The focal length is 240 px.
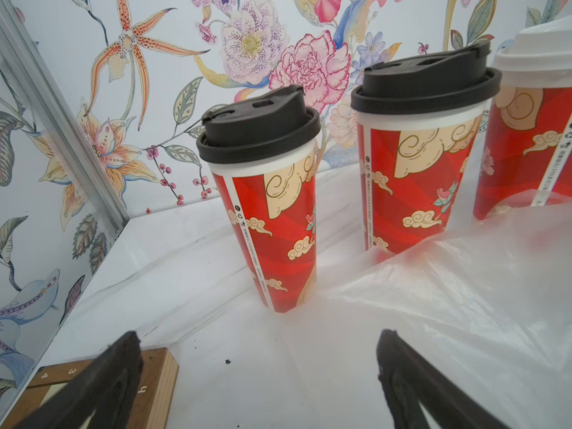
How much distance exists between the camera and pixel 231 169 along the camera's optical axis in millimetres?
142

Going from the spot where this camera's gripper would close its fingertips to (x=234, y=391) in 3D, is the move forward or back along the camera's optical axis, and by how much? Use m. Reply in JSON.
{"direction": "forward", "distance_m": 0.095}

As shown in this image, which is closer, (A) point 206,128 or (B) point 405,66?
(A) point 206,128

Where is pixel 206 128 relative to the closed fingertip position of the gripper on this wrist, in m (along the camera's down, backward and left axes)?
(-0.099, -0.050, 0.039)

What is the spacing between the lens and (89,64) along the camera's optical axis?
14.30 inches

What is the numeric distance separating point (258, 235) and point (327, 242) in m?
0.156

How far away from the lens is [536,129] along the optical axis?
195 mm

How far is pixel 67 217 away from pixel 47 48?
262 mm

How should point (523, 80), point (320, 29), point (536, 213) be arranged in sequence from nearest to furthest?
point (523, 80) < point (536, 213) < point (320, 29)

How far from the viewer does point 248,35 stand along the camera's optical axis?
1.306 feet

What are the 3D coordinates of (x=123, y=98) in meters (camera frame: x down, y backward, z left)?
(-0.195, -0.397, 0.291)

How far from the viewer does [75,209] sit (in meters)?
0.413

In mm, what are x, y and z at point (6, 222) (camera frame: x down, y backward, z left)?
(12, -292, 387)

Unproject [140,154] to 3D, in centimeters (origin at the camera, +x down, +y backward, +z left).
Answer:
(-11.1, -44.7, 29.1)

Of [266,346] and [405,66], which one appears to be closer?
[405,66]

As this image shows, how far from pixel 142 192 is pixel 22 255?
0.214m

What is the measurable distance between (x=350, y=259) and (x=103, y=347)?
280 millimetres

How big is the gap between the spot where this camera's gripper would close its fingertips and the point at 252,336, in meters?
0.144

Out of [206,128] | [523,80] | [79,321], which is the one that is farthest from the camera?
[79,321]

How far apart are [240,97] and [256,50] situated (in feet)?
0.253

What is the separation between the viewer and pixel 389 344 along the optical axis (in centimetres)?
9.3

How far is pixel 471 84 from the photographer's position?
0.510 ft

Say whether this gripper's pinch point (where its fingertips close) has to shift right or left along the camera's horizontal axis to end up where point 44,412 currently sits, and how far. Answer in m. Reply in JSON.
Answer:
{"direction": "left", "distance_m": 0.049}

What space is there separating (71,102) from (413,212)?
0.542m

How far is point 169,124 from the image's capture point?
434mm

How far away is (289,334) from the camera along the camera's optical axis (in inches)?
8.77

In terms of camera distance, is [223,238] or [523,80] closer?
[523,80]
